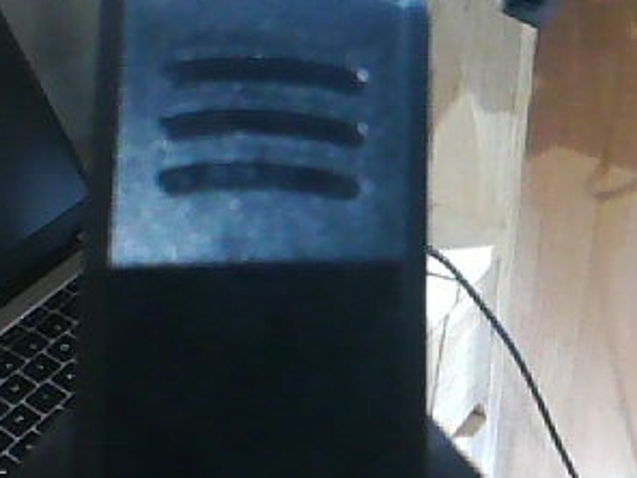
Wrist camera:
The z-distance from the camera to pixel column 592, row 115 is 76.9 cm.
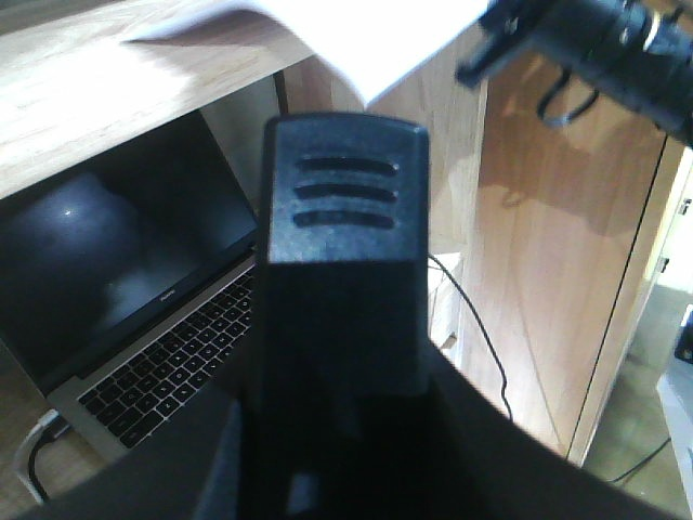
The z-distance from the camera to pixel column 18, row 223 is 51.6 cm.
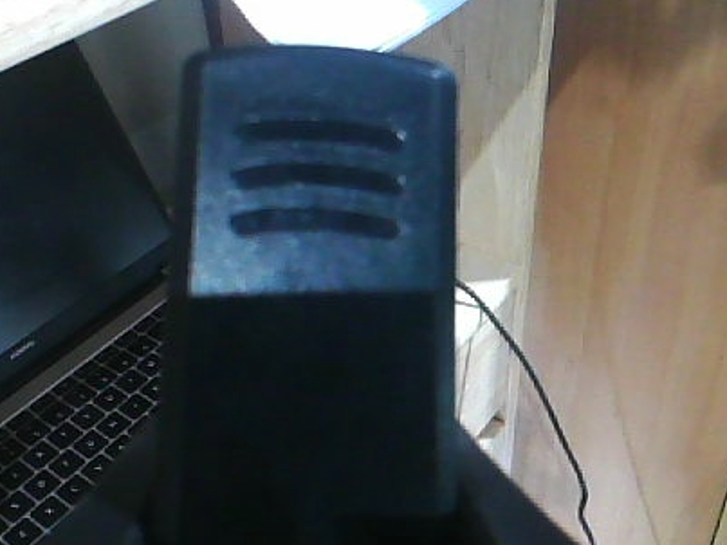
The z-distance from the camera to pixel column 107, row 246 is 65.9 cm.
